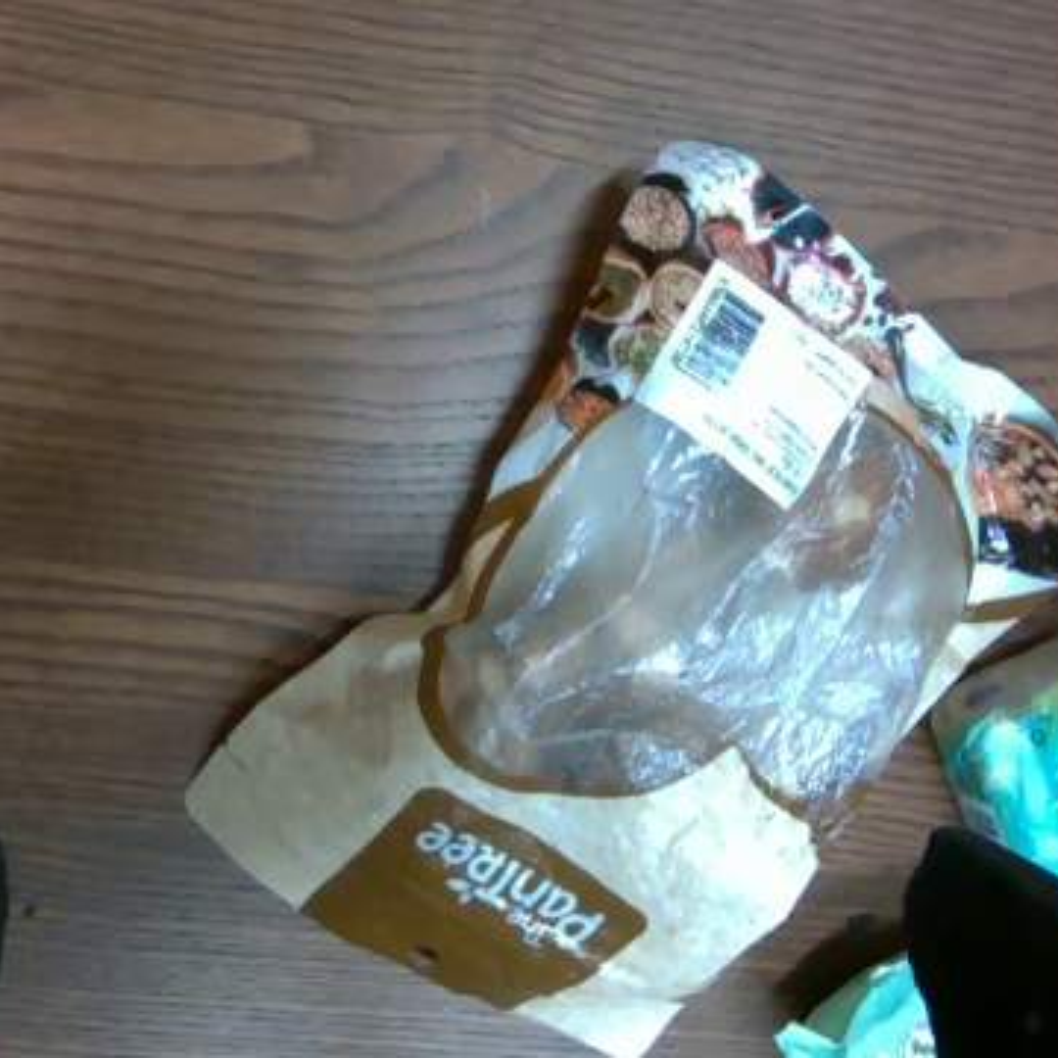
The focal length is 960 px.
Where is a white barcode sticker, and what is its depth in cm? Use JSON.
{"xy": [753, 383], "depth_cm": 22.1}
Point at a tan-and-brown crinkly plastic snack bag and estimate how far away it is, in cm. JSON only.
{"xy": [539, 789], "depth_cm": 22.4}
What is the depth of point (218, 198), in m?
0.251
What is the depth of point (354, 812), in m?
0.234
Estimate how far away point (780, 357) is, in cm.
22.2
